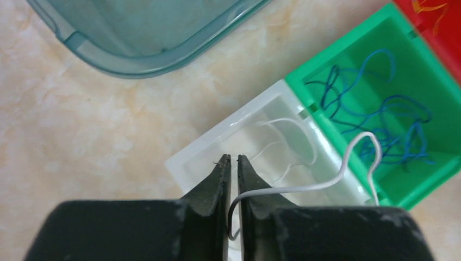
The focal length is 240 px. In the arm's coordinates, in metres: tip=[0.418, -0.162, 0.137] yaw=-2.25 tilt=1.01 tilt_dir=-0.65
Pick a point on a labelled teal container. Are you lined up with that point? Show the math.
Labelled teal container: pixel (423, 81)
Where the gripper would land if lowered vertically: (237, 162)
Offset right in the image ≈ 0.170 m
Offset up in the image ≈ 0.073 m
Image right, in the arm's axes = (cos(yaw), sin(yaw)) = (cos(-2.25), sin(-2.25)) = (-0.628, -0.778)
Image up, in the arm's axes = (-sin(yaw), cos(yaw)) = (0.778, -0.628)
Move = offset right × image right + offset up × image up = 0.170 × (-0.628, -0.778) + 0.073 × (0.778, -0.628) = (-0.050, -0.178) m
New position = tip + move = (0.418, -0.162) + (-0.050, -0.178) = (0.368, -0.340) m
Length of the move = √((-0.050)² + (-0.178)²) = 0.185 m
Lined up (within 0.02 m)? 0.185 ≥ 0.02, so no
